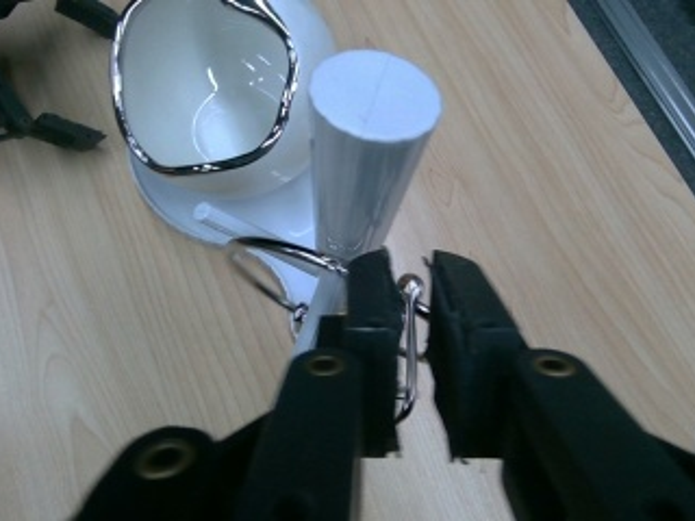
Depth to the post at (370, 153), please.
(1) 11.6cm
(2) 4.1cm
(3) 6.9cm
(3)
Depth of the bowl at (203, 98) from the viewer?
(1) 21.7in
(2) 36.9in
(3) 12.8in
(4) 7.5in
(3)
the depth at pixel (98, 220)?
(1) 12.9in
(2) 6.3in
(1)
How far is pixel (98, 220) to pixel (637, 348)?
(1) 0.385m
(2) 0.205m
(1)
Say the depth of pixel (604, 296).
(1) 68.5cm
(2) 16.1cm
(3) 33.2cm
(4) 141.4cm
(3)
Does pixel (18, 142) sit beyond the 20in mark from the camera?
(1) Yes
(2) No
(2)
